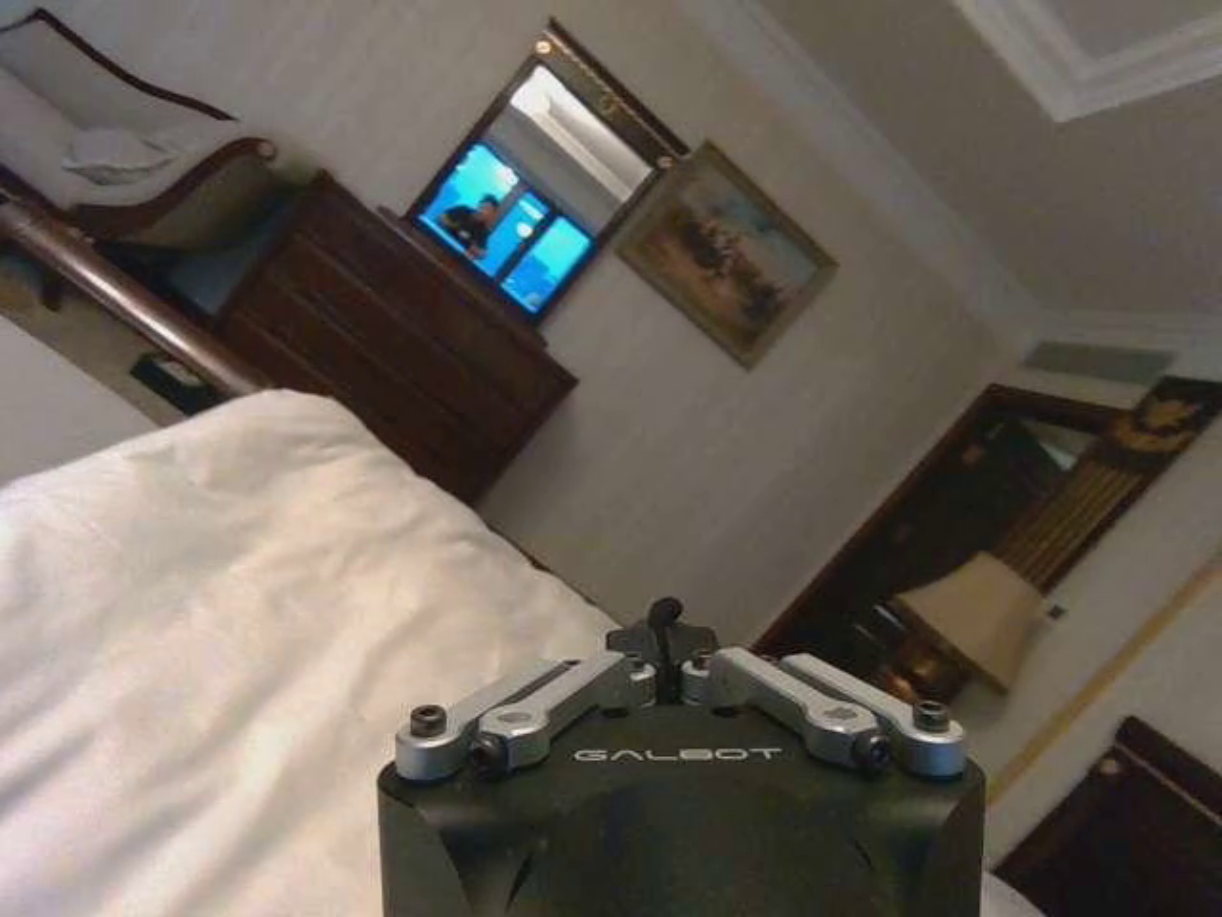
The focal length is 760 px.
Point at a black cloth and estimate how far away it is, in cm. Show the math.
Pixel: (461, 220)
Edge pixels: (451, 209), (483, 249)
Size in the image = sqrt((483 - 451)**2 + (249 - 209)**2) = 51 px
Real size ~ 20.3 cm
Depth = focal length * real size / size in the image = 760 * 20.3 / 51 = 302.5 cm
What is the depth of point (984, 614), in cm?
226.8
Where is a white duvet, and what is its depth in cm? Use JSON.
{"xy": [235, 591], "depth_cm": 69.7}
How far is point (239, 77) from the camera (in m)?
2.891
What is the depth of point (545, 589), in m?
1.362
